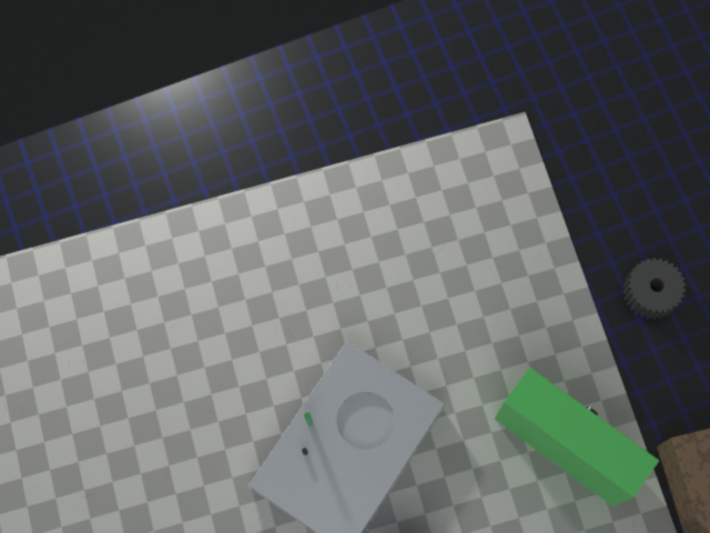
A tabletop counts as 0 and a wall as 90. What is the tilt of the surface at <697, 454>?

0°

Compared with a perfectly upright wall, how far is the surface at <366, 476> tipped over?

90°

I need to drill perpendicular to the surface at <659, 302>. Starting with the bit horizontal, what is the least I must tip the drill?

90°

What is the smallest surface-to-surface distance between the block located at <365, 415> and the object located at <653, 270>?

16 cm

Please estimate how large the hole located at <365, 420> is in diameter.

4 cm

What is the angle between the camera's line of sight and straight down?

17°

